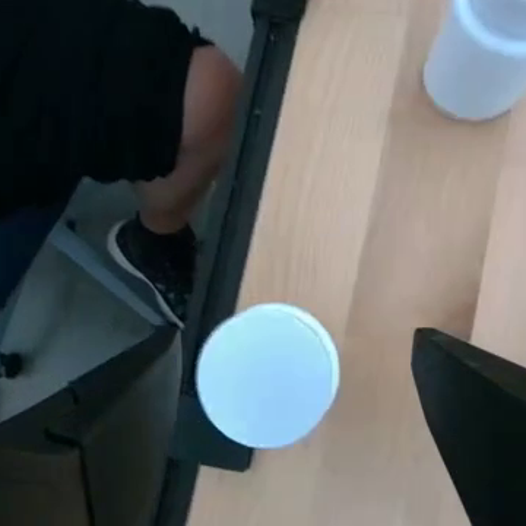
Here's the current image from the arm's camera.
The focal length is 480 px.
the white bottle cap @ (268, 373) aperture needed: 3.7 cm.
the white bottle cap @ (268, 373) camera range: 12.1 cm.
